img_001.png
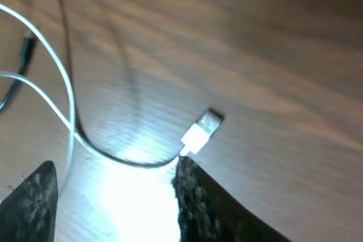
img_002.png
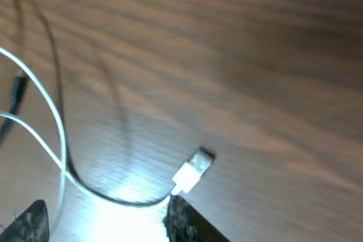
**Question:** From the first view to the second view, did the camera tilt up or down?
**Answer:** up

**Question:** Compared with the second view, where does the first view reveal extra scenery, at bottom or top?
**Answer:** bottom

